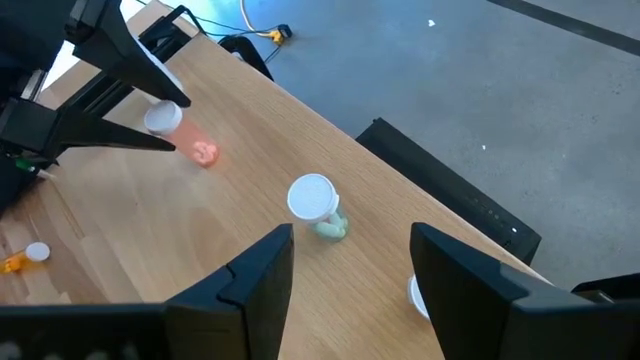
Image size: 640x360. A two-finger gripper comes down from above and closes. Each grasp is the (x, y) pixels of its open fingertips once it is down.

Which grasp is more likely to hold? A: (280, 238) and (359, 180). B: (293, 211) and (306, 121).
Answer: A

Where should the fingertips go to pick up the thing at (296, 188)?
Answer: [[292, 239], [355, 190]]

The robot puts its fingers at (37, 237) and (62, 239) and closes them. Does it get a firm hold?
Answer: No

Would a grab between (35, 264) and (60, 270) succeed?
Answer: No

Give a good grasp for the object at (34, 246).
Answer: [[40, 269], [44, 236]]

